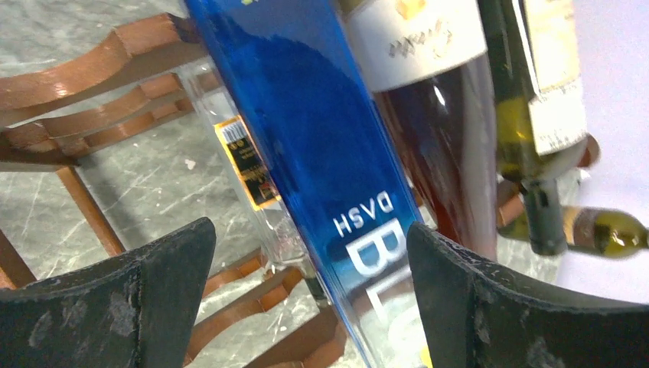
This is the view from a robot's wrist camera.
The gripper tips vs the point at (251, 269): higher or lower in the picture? Higher
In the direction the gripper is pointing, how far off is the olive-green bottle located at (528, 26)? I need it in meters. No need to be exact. 0.14 meters
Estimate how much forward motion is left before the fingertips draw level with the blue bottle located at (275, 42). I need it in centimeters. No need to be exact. 5 centimeters
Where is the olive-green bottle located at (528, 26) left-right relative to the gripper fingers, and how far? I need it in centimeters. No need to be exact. 14 centimeters to the right
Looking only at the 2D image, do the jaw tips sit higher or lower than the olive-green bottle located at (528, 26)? Lower
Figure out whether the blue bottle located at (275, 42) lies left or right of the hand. Left
